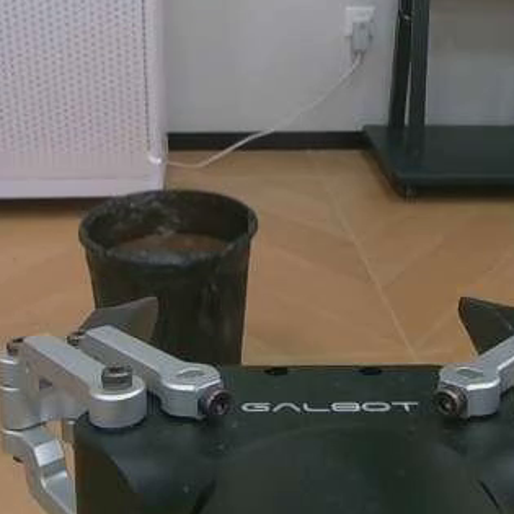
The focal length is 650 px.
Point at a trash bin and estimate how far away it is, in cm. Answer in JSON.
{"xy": [168, 273], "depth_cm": 73.9}
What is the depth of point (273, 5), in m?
1.841
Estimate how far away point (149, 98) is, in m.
1.402
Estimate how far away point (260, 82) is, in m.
1.914
